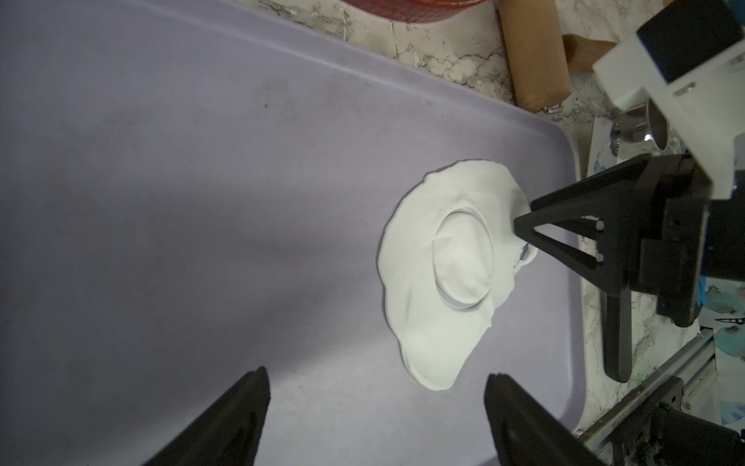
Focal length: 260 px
### what in-plane offset gets the end effector aligned with the wooden roller located at 532,52 in the wrist cam view
I need it in cm.
13.0 centimetres to the right and 11.9 centimetres up.

### How far should I advance the hand so its fingertips are level with the wooden roller located at 532,52? I need it in cm.
19.6 centimetres.

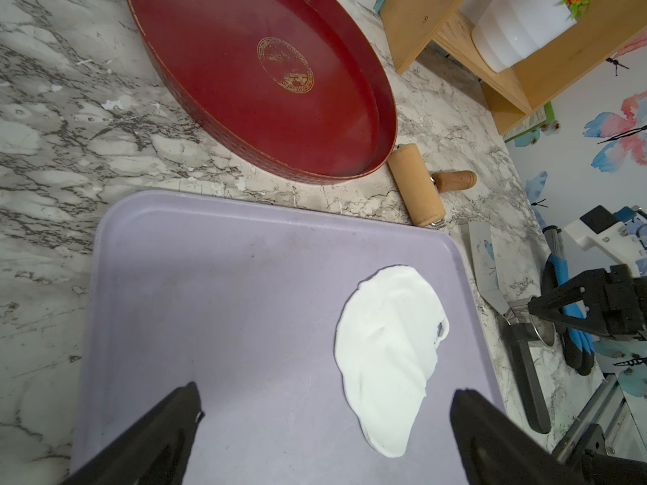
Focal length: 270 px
### How far should I advance the hand so its fingertips are level with the dough located at 391,356? I need it in cm.
12.5 centimetres.

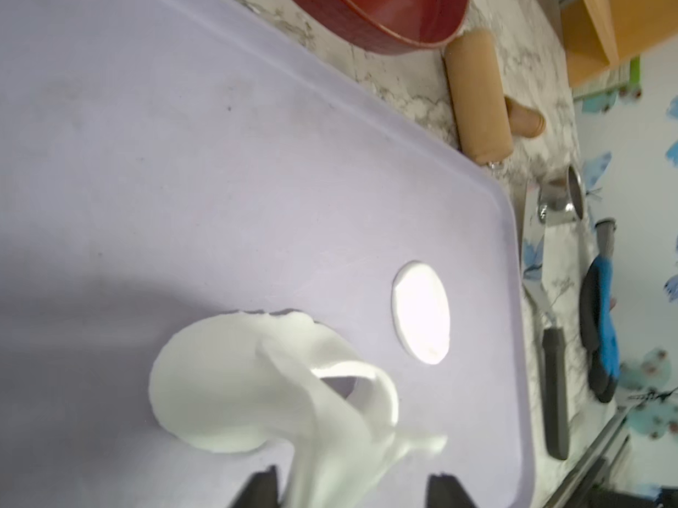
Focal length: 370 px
### How far should I advance the hand so its fingertips are level with the wooden roller located at 479,96? I need it in cm.
26.9 centimetres.

